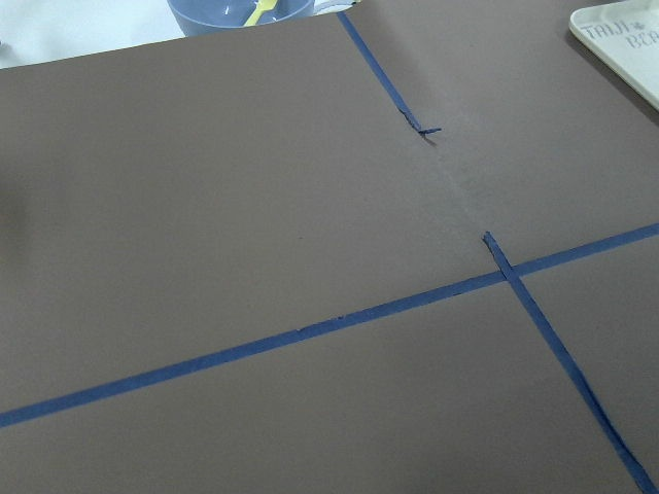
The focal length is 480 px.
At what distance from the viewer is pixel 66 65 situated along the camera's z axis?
0.517 metres

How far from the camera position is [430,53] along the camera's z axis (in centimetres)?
53.5

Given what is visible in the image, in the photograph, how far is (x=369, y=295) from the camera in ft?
1.163

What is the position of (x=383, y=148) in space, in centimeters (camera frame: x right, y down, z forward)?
(5.0, -9.4, 44.6)

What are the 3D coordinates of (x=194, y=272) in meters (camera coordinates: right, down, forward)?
(-0.104, 0.017, 0.365)

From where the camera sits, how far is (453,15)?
0.581 meters

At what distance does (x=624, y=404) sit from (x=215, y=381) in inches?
10.49

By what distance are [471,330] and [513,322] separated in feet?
0.105

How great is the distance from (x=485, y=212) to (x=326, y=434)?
0.734 ft

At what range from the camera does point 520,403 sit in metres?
0.309

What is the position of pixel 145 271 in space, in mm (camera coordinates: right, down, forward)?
(-141, 16, 366)

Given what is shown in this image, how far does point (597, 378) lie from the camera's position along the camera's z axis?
12.56 inches

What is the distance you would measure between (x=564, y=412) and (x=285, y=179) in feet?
0.910

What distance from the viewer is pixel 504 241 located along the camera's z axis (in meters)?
0.385

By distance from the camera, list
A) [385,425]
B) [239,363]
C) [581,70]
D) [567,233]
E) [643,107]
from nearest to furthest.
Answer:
[385,425], [239,363], [567,233], [643,107], [581,70]

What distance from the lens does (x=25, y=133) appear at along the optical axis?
1.492 feet

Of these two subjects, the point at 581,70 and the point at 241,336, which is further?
the point at 581,70

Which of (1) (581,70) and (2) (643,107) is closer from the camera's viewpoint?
(2) (643,107)

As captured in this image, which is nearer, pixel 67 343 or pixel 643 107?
pixel 67 343

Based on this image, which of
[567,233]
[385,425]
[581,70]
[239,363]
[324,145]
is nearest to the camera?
[385,425]

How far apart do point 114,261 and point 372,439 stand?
233mm

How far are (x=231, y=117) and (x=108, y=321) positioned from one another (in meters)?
0.230

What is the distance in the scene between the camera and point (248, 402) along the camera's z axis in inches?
12.13
